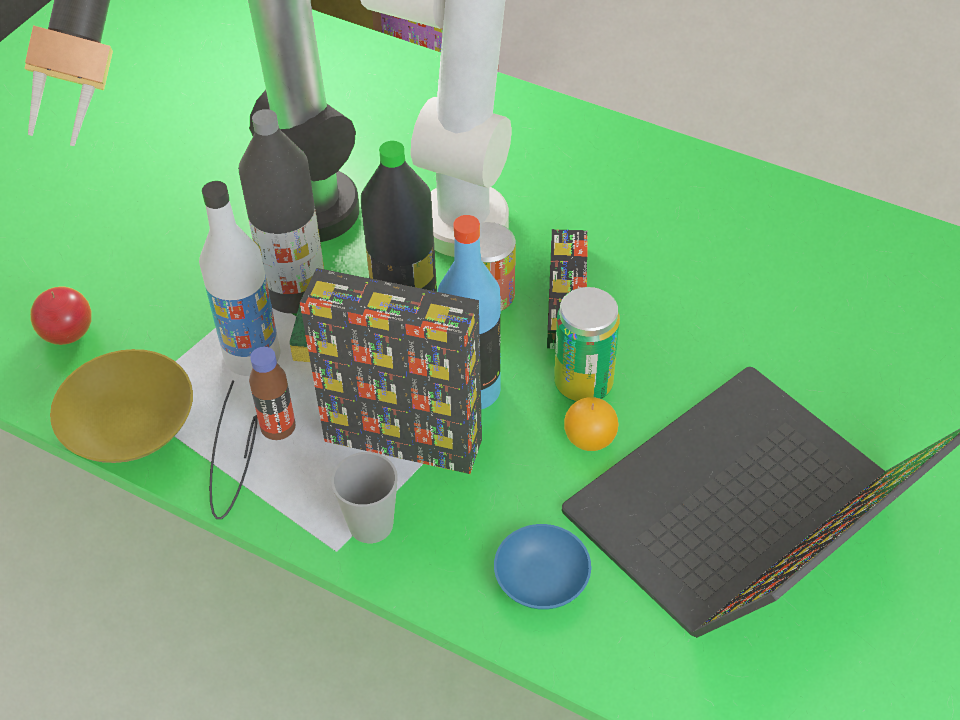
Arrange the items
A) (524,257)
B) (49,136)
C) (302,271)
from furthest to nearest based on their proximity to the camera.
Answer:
(49,136)
(524,257)
(302,271)

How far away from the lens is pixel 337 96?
2.138 m

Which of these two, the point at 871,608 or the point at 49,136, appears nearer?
the point at 871,608

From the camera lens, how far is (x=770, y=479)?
1.644 m

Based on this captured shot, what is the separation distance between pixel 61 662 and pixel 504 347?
1.123 m

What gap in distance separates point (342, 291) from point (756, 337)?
608 millimetres

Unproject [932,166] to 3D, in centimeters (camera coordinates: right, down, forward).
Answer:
(107.2, -45.8, 317.5)

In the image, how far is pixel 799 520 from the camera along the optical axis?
1.606 m

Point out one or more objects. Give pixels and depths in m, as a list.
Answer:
- bowl [121, 405]: 1.740 m
- cup [366, 487]: 1.612 m

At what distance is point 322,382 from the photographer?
63.17 inches

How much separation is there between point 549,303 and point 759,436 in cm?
33.0

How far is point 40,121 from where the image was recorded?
6.923ft

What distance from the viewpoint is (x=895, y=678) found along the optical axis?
4.884 ft

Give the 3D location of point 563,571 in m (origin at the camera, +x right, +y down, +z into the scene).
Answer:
(0.098, 0.249, 1.577)

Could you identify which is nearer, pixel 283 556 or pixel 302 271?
pixel 283 556

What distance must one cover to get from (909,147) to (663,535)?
6.401 ft

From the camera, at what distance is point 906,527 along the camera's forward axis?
161.3 centimetres

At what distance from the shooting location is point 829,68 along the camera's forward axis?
11.192 ft
